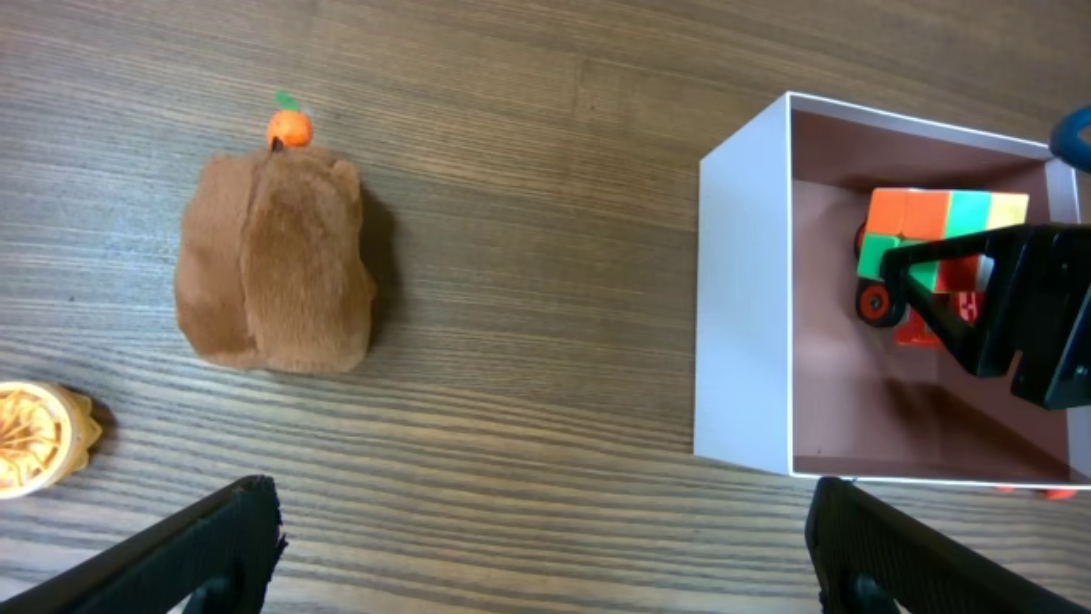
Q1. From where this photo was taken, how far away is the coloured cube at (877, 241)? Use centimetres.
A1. about 32.1 cm

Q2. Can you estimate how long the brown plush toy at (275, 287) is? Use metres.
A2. about 0.101 m

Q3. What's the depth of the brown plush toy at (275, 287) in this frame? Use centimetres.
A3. about 21.9 cm

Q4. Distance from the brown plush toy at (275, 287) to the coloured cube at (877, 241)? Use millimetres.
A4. about 319 mm

